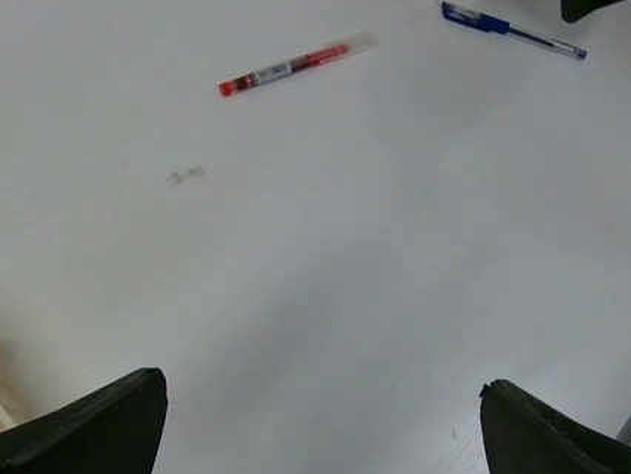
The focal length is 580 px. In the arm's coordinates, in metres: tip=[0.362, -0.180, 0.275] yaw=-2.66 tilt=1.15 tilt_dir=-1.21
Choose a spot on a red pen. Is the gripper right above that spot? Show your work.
Red pen: at (348, 46)
Where the gripper would land: (231, 439)
Error right in the picture: about 0.076 m
Error up in the picture: about 0.321 m
Picture right, in the arm's axes = (cos(yaw), sin(yaw)) = (cos(-2.66), sin(-2.66)) = (-0.886, -0.463)
Picture up, in the arm's axes = (-sin(yaw), cos(yaw)) = (0.463, -0.886)
Move = error right * picture right + error up * picture up = 0.076 * (-0.886, -0.463) + 0.321 * (0.463, -0.886) = (0.081, -0.320) m
Goal = tip + move = (0.362, -0.180) + (0.081, -0.320) = (0.443, -0.500) m
Length of the move = sqrt(0.081^2 + (-0.320)^2) = 0.330 m
Lined up (within 0.02 m)? 0.330 >= 0.02, so no
